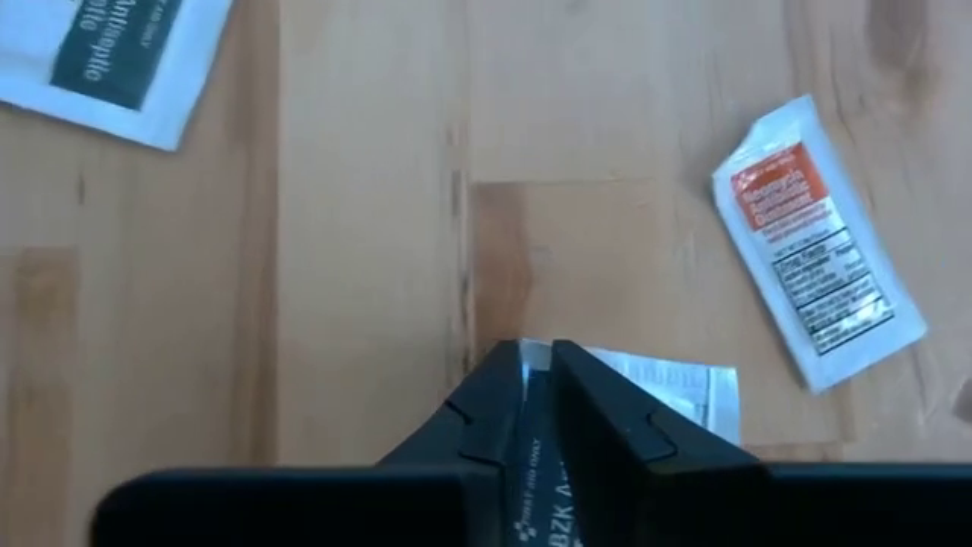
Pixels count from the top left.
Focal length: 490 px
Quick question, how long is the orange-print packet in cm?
I'd guess 6.4 cm.
